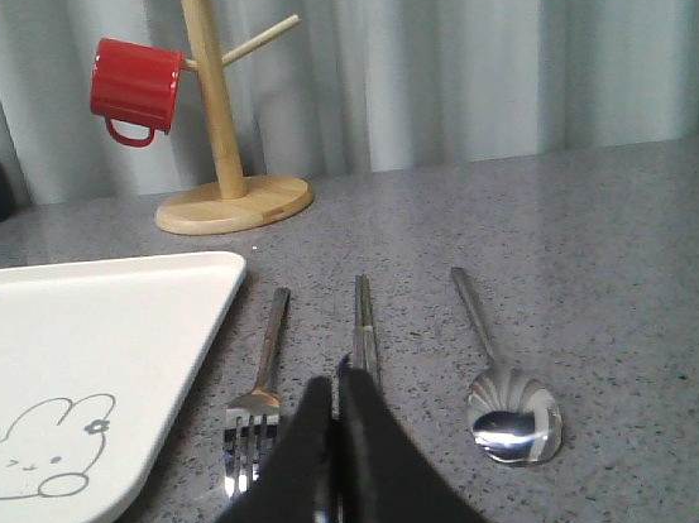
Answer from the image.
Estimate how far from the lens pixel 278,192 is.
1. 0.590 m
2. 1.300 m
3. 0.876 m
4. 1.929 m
1
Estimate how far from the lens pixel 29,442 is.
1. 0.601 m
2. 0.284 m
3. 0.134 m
2
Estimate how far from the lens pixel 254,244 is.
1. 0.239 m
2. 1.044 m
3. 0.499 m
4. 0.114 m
3
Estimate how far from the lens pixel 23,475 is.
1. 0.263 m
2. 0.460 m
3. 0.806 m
1
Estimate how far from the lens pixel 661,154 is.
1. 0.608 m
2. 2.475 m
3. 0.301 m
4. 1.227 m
1
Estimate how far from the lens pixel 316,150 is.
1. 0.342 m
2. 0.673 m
2
